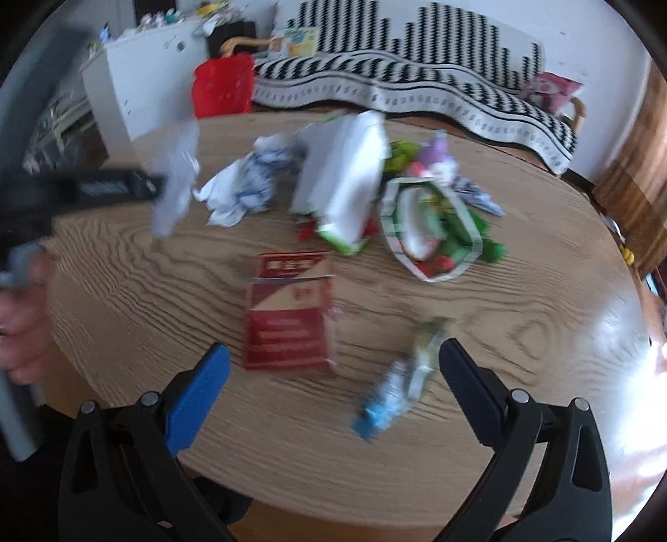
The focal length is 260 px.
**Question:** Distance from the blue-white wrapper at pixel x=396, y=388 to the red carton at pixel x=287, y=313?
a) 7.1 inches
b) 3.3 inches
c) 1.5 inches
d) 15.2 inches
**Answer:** b

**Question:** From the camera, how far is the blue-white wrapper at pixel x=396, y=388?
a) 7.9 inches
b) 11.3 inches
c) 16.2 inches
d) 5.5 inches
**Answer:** d

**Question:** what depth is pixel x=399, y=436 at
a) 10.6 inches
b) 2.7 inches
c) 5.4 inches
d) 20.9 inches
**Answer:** c

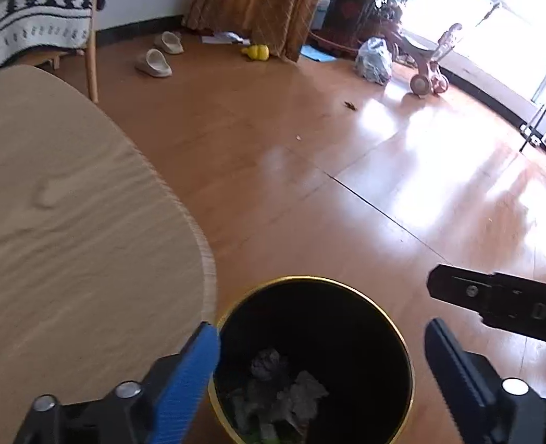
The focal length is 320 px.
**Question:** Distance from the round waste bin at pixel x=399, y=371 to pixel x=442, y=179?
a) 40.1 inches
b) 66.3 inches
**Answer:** a

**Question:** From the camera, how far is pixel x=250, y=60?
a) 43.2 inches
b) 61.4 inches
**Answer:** b

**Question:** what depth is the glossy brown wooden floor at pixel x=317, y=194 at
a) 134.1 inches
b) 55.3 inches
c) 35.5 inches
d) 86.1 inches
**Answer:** c

